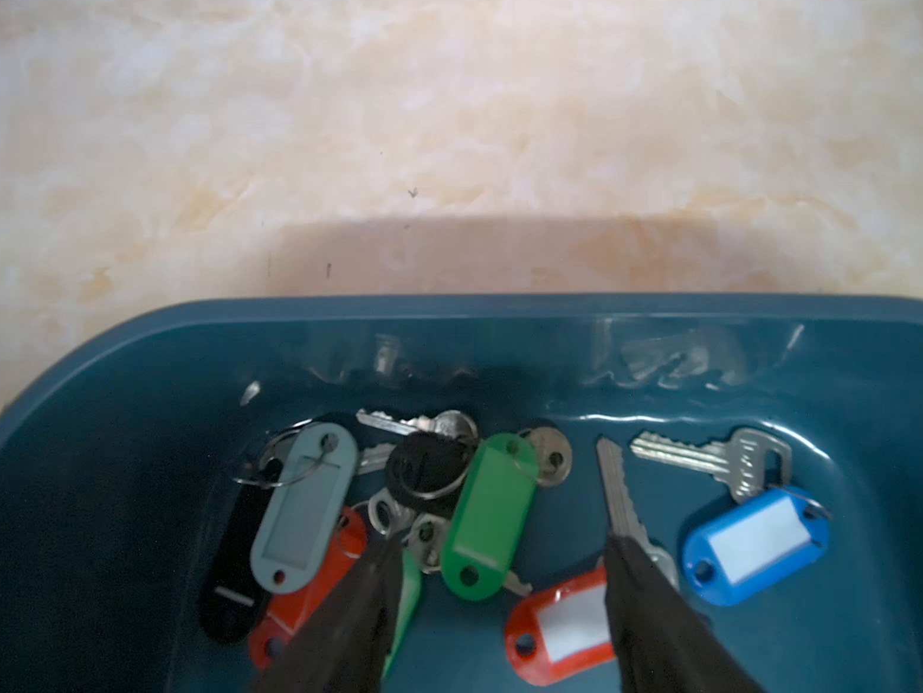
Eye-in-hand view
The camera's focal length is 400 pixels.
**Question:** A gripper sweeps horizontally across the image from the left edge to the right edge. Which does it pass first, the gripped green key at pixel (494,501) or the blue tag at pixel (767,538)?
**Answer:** the gripped green key

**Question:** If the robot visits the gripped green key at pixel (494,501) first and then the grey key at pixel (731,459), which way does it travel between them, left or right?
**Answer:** right

